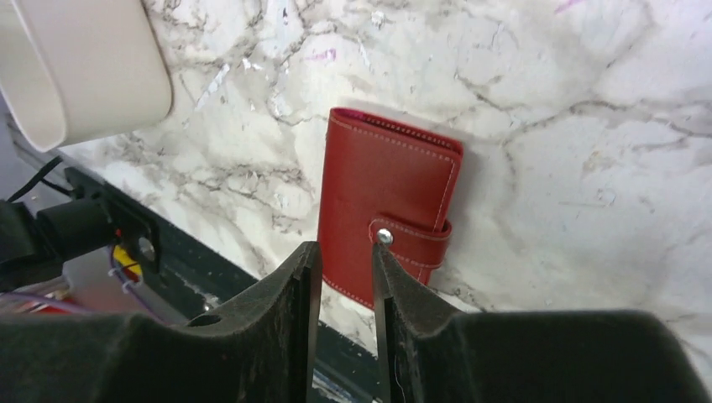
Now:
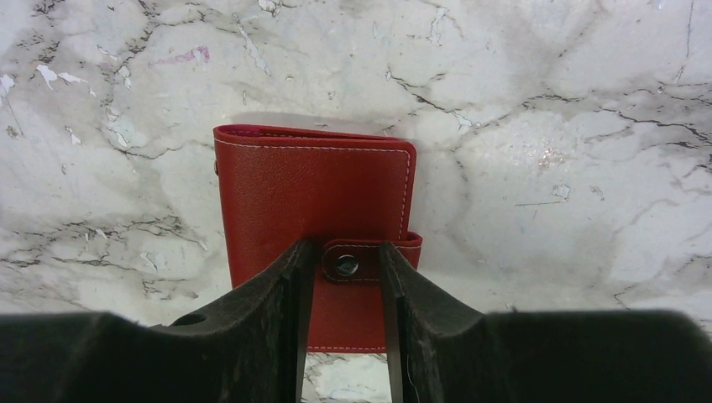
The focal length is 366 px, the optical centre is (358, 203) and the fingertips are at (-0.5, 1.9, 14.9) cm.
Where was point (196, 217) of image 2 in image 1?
[312, 172]
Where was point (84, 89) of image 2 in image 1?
[263, 74]
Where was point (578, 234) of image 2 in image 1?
[624, 244]
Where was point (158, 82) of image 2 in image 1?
[303, 72]
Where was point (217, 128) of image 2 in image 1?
[332, 108]
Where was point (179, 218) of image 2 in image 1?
[301, 171]
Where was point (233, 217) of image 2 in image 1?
[327, 182]
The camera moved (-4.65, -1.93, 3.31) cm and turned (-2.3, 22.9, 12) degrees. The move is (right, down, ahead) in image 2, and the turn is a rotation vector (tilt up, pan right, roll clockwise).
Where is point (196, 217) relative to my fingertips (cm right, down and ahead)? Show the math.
In image 1: (312, 172)
Lens distortion: small
Without the rotation = (312, 172) rotated by (2.3, -22.9, -12) degrees = (138, 180)
Disparity in x = 138 - 196 = -58 px
Pixels from centre = 138 - 358 = -220 px
Depth = (focal length · move right - pixels from centre · move ahead) / disparity = (366 · (-4.65) - (-220) · 3.31) / (-58) = (-1701.9 - (-728.2)) / (-58) = -973.7 / (-58) = 16.8 cm
Right of the camera = (x - centre x) · depth / focal length = (196 - 358) · 16.8 / 366 = -7.4 cm
Down from the camera = (y - centre y) · depth / focal length = (217 - 203) · 16.8 / 366 = 0.6 cm
From the fingertips = (right, down, depth) - fingertips = (-7.4, 0.6, 16.8) - (-0.5, 1.9, 14.9) = (-6.9, -1.3, 1.9) cm
Between the fingers? no
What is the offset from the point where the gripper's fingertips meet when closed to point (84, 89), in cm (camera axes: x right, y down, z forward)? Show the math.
In image 1: (263, 74)
Lens distortion: too large to triangulate
Depth by eye ≈ 14.9 cm
Right of the camera ≈ -11.3 cm
Down from the camera ≈ -4.7 cm
From the fingertips = (right, down, depth) - fingertips = (-11.3, -4.7, 14.9) - (-0.5, 1.9, 14.9) = (-10.8, -6.6, 0.0) cm
Between the fingers? no
